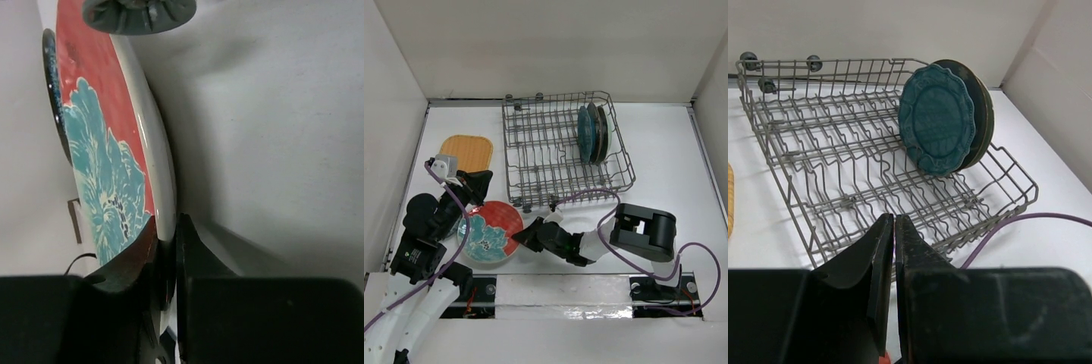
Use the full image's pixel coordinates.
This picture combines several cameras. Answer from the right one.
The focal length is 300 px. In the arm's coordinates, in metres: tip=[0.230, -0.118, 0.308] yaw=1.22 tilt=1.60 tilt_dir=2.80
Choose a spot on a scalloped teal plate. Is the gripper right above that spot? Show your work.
Scalloped teal plate: pixel (935, 119)
Where the gripper would land: (825, 349)
Error right in the picture ~ 0.131 m
Error up in the picture ~ 0.377 m
Picture right, in the arm's axes = (cos(yaw), sin(yaw)) = (cos(1.22), sin(1.22)) = (0.344, 0.939)
Picture up, in the arm's axes = (-sin(yaw), cos(yaw)) = (-0.939, 0.344)
Move = error right * picture right + error up * picture up = 0.131 * (0.344, 0.939) + 0.377 * (-0.939, 0.344) = (-0.309, 0.253) m
New position = tip + move = (0.230, -0.118) + (-0.309, 0.253) = (-0.079, 0.135) m
Distance to move = sqrt((-0.309)**2 + 0.253**2) = 0.399 m
Lined up (within 0.02 m)? 0.399 >= 0.02, so no
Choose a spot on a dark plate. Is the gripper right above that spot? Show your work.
Dark plate: pixel (983, 114)
Where the gripper would land: (825, 349)
Error right in the picture ~ 0.183 m
Error up in the picture ~ 0.325 m
Picture right, in the arm's axes = (cos(yaw), sin(yaw)) = (cos(1.22), sin(1.22)) = (0.344, 0.939)
Picture up, in the arm's axes = (-sin(yaw), cos(yaw)) = (-0.939, 0.344)
Move = error right * picture right + error up * picture up = 0.183 * (0.344, 0.939) + 0.325 * (-0.939, 0.344) = (-0.242, 0.284) m
New position = tip + move = (0.230, -0.118) + (-0.242, 0.284) = (-0.012, 0.166) m
Distance to move = sqrt((-0.242)**2 + 0.284**2) = 0.373 m
Lined up (within 0.02 m)? 0.373 >= 0.02, so no
